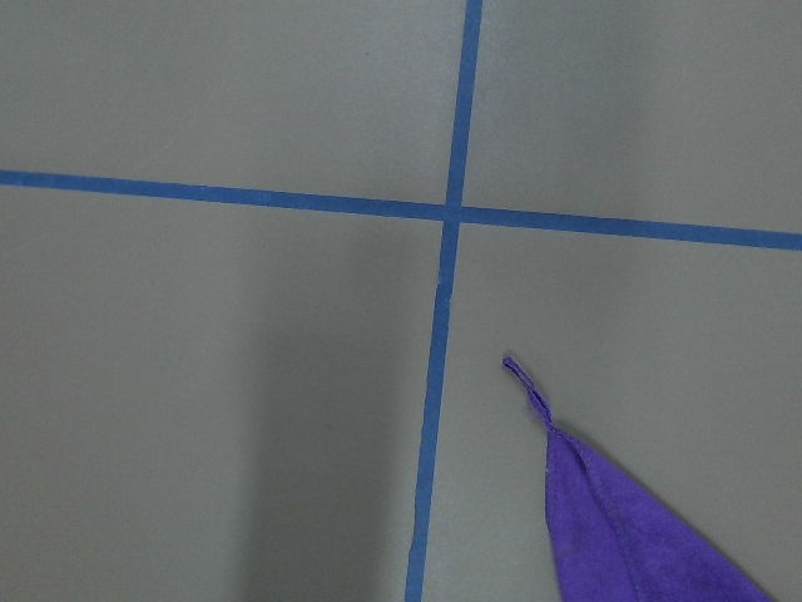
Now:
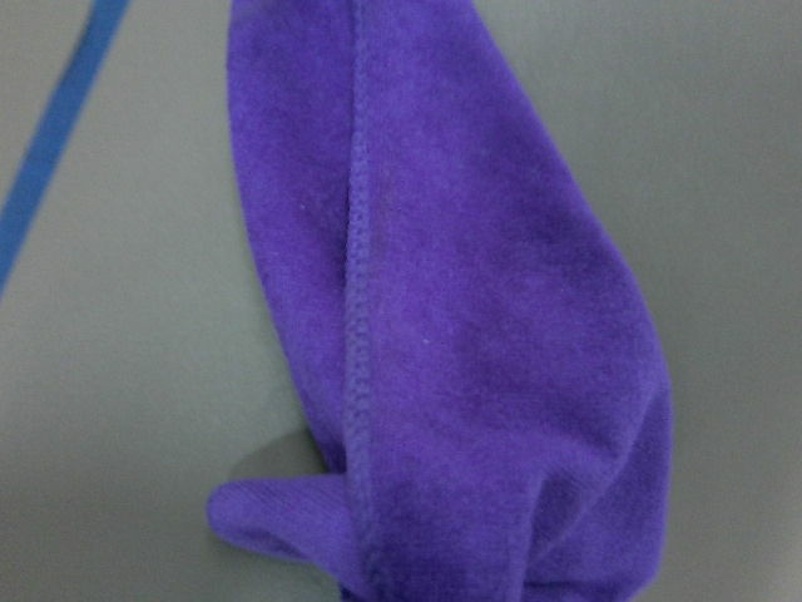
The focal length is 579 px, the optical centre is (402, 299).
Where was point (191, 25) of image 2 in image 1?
[468, 503]
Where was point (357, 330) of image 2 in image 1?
out of view
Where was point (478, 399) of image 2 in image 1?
out of view
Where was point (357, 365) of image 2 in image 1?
out of view
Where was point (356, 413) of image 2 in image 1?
out of view
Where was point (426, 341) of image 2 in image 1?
out of view
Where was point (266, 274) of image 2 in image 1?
out of view
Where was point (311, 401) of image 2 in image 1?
out of view
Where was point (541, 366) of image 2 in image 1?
out of view
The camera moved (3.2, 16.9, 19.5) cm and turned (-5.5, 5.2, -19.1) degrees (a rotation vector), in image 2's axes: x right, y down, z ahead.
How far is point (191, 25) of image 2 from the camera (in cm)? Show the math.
In image 1: (468, 503)
Lens distortion: small
With the camera's turn undone = (468, 503) rotated by (5.5, -5.2, 19.1) degrees = (356, 445)
Parallax in y = 445 - 25 = 420 px
Pixels from centre = 445 - 299 = 146 px
Depth = (focal length · move down - pixels from centre · move ahead) / parallax = (579 · 16.9 - 146 · 19.5) / 420 = (9785.1 - 2847) / 420 = 6938.1 / 420 = 16.5 cm
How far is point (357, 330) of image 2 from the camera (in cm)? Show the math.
In image 1: out of view, so can't triangulate
Depth by eye ≈ 16.4 cm
